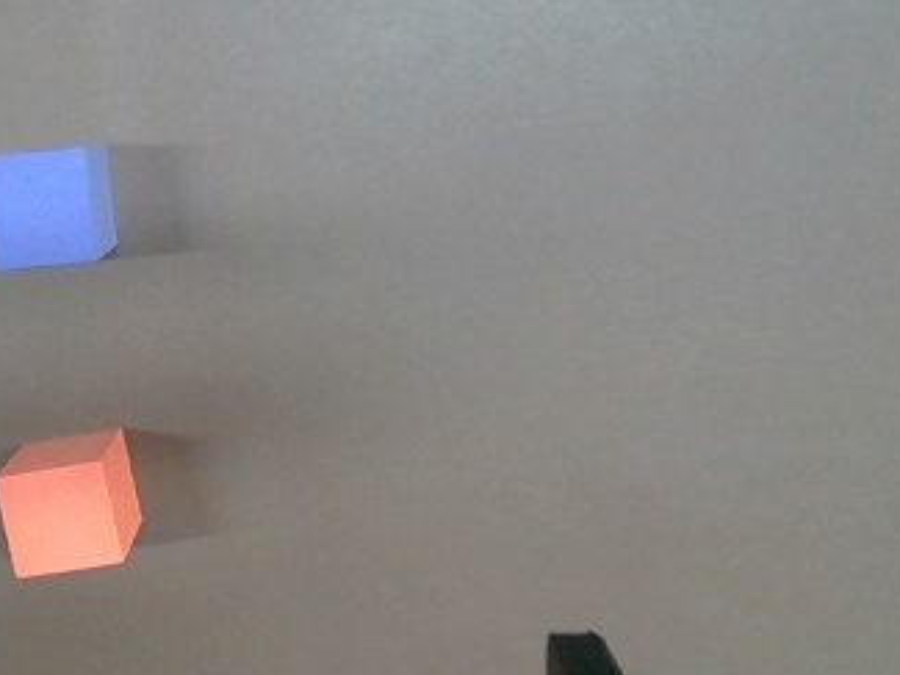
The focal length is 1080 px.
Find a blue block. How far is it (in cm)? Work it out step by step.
Location: (40, 197)
Edges: (38, 150), (51, 263)
Apparent size = √((51 - 38)² + (263 - 150)²) = 114 px
True size ≈ 6.0 cm
Distance = focal length · true size / apparent size = 1080 · 6.0 / 114 = 56.8 cm
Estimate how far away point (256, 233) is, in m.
0.622
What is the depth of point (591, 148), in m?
0.607
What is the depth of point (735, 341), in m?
0.625
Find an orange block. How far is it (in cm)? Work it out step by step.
Location: (65, 493)
Edges: (4, 517), (134, 491)
Apparent size = √((134 - 4)² + (517 - 491)²) = 133 px
True size ≈ 7.4 cm
Distance = focal length · true size / apparent size = 1080 · 7.4 / 133 = 60.1 cm
